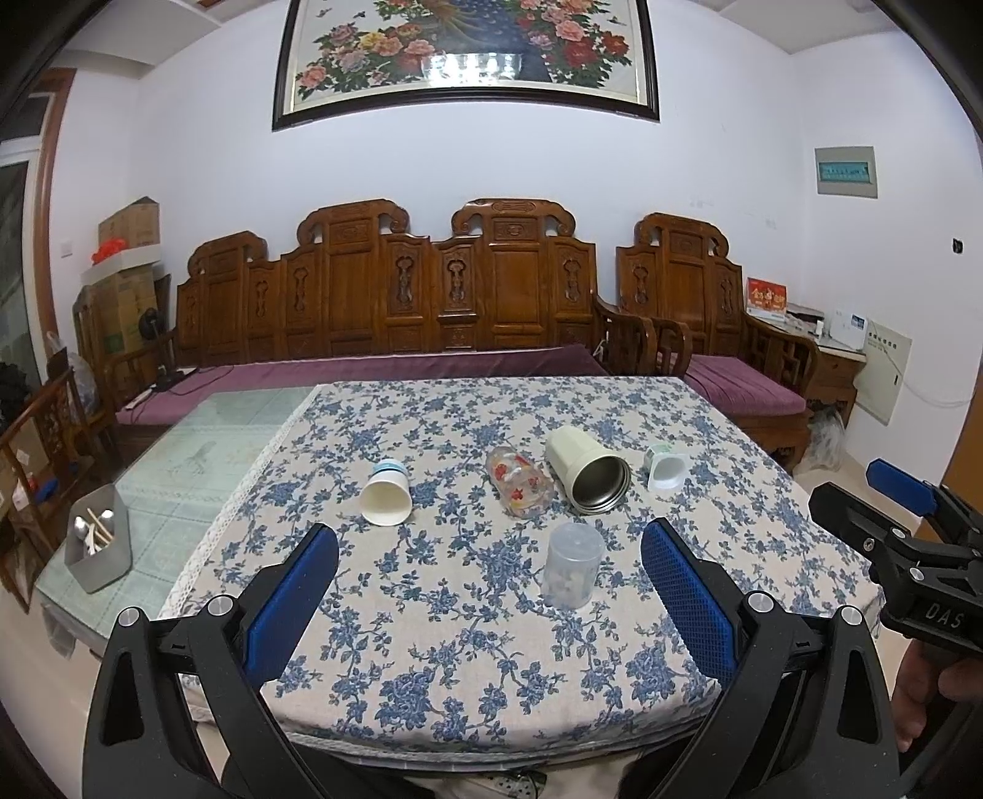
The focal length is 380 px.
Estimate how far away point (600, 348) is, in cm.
146.0
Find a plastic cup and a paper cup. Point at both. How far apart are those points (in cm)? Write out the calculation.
Plastic cup: at (573, 573), depth ≈ 33.1 cm
Paper cup: at (386, 499), depth ≈ 47.0 cm
Gap in the image plane ≈ 21.8 cm
Depth gap = 47.0 − 33.1 = 13.9 cm
Straight-line distance = √(gap in the image plane² + depth gap²) = √(21.8² + 13.9²) = 25.9 cm
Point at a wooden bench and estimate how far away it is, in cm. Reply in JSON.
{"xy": [394, 308], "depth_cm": 151.8}
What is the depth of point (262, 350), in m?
1.52
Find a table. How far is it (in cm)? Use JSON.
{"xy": [430, 646], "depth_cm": 32.2}
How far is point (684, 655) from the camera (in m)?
0.29
